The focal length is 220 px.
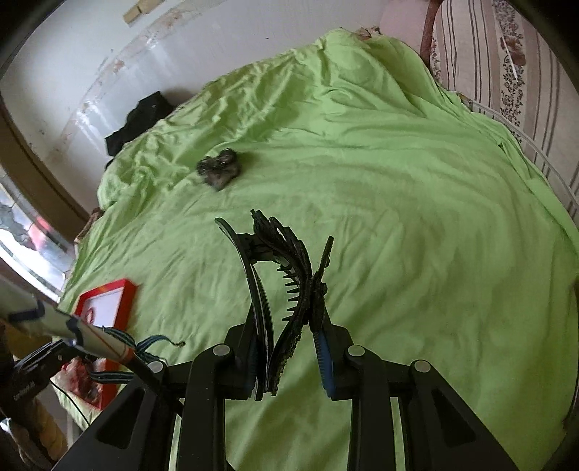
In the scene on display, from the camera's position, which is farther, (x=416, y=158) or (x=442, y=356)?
(x=416, y=158)

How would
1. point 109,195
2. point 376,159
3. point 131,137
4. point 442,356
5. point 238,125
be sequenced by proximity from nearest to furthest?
point 442,356
point 376,159
point 238,125
point 131,137
point 109,195

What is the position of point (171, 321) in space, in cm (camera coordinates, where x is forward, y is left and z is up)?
(28.1, 16.6, -10.4)

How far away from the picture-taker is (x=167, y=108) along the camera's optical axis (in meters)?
0.579

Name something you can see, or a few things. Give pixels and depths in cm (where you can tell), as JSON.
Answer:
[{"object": "red box", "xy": [109, 290], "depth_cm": 38.1}, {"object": "black toothed hair clip", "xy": [290, 283]}]

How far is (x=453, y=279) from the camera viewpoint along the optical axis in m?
0.169

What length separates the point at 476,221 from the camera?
17.8cm

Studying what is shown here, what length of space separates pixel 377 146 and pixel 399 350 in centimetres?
29.2

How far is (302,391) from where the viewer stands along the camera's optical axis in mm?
169

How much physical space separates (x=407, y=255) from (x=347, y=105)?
0.295m

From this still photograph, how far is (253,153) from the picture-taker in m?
0.442

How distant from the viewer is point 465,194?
0.652 feet

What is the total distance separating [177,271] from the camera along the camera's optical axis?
1.095ft

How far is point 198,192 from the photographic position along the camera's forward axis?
462 millimetres

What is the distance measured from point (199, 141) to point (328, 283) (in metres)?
0.460

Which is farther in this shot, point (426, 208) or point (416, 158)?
point (416, 158)

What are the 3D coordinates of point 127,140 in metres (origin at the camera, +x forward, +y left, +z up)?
(0.571, 0.564, 0.390)

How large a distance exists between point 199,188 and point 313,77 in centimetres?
36.1
